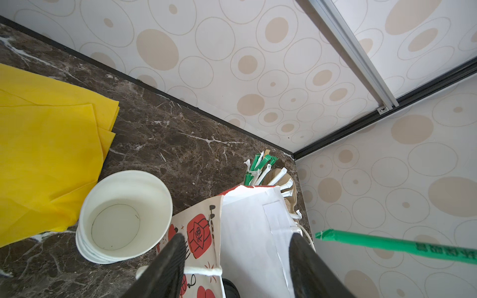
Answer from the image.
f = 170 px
Query: fingertips to the paper bag at x=248, y=232, forward component along the approach axis only in centimeters? Format: JSON
Result: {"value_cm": 14.8}
Query: The gripper tips — how far from the napkin at x=51, y=154 in centimeters? Format: JSON
Result: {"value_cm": 34.7}
Query: Should you shift left or right to be lined up with the paper bag at x=248, y=232? Format: JSON
Result: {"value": "right"}
